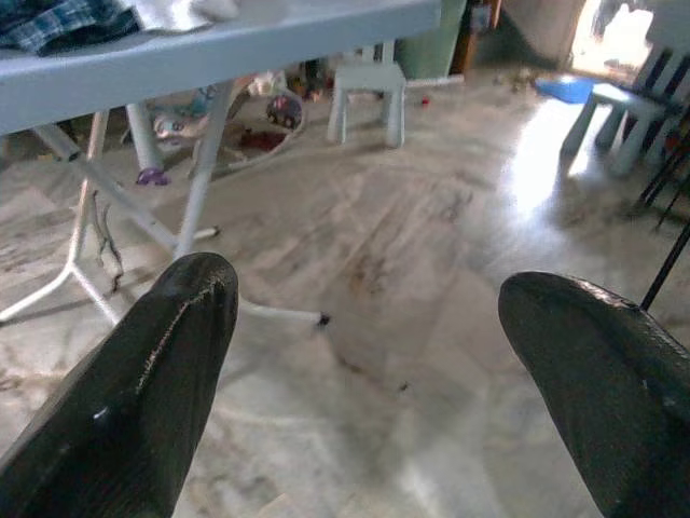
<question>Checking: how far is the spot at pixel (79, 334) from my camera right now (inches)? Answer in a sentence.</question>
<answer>Seen from the camera, the spot at pixel (79, 334) lies at a depth of 41.2 inches.</answer>
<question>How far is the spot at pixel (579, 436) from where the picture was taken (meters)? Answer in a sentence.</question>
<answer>The spot at pixel (579, 436) is at a depth of 0.076 meters.</answer>
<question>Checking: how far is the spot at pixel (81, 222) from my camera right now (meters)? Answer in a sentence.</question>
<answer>Looking through the camera, the spot at pixel (81, 222) is about 0.979 meters away.</answer>
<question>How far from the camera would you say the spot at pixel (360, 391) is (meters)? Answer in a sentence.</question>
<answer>The spot at pixel (360, 391) appears at a camera distance of 0.974 meters.</answer>
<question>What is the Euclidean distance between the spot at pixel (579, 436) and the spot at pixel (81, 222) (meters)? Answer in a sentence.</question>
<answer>The spot at pixel (579, 436) and the spot at pixel (81, 222) are 1.112 meters apart.</answer>
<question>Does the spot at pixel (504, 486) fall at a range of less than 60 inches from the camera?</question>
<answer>Yep.</answer>
